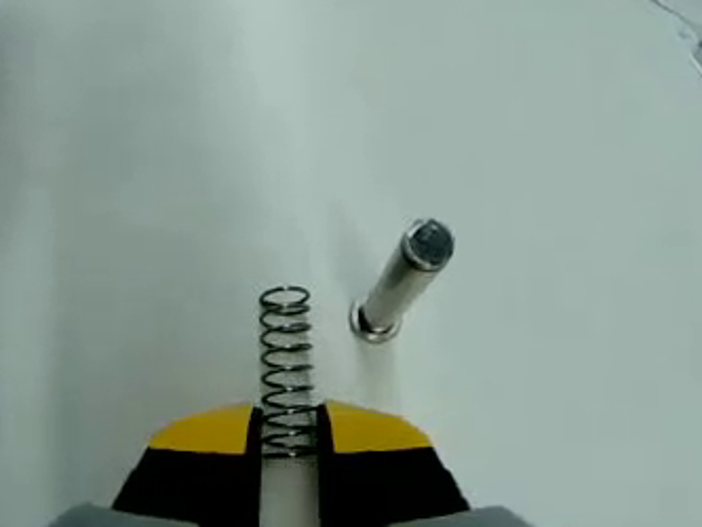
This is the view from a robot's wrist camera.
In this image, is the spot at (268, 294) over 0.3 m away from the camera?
nope
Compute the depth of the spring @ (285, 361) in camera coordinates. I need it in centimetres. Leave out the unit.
13.5
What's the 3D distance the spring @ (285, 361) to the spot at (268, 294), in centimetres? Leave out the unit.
2.3
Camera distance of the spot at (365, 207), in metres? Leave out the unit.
0.163
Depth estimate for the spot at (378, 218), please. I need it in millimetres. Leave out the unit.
162
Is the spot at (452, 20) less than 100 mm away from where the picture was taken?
nope
